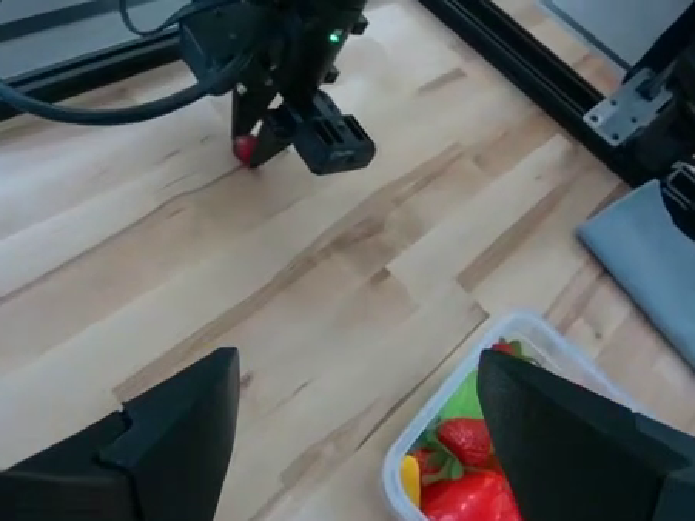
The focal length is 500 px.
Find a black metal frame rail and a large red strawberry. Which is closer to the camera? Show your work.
Black metal frame rail: at (521, 59), depth ≈ 58.6 cm
Large red strawberry: at (463, 432), depth ≈ 29.7 cm
Comparison: 29.7 < 58.6
Closer to the camera: large red strawberry
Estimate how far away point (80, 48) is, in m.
0.425
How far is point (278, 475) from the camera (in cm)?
31.7
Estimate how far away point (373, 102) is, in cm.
50.5
